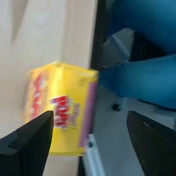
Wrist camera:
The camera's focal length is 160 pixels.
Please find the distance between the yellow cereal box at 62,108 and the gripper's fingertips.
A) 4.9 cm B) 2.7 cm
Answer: B
